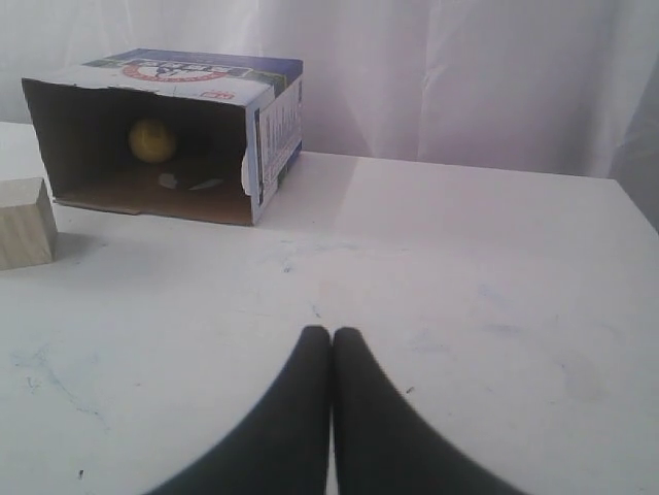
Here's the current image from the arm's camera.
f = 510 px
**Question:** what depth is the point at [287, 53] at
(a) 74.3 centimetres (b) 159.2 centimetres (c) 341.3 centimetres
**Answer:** a

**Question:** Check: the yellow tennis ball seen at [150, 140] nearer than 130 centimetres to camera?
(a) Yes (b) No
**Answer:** a

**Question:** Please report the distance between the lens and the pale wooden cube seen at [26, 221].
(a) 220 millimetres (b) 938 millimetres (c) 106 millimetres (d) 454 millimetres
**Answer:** d

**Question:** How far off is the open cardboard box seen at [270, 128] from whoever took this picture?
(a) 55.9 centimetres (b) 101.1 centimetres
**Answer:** a

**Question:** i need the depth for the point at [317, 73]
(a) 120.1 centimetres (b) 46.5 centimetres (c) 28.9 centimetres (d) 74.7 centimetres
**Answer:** d

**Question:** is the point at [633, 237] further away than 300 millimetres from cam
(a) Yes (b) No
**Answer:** a

